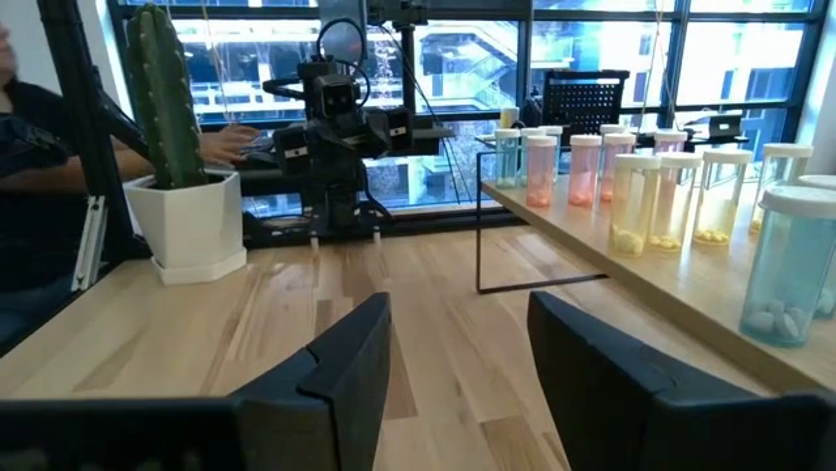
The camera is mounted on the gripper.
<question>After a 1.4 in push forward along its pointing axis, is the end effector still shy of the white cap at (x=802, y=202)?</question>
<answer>Yep.</answer>
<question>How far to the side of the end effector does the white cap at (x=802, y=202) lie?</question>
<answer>14.9 cm to the right.</answer>
